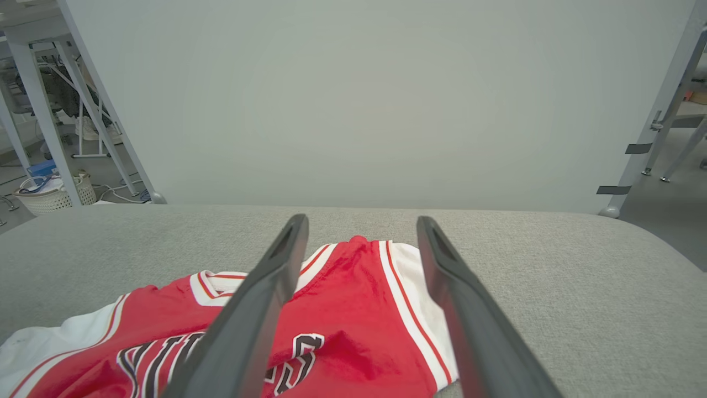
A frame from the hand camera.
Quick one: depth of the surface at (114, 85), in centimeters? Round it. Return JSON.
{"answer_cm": 63}

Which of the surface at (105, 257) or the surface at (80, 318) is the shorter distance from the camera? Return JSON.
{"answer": "surface at (80, 318)"}

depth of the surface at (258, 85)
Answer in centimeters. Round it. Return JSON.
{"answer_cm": 57}

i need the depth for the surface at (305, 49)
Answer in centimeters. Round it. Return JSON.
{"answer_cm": 51}

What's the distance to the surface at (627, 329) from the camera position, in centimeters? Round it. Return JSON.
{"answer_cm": 22}

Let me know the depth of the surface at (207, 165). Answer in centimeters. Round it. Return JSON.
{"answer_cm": 71}

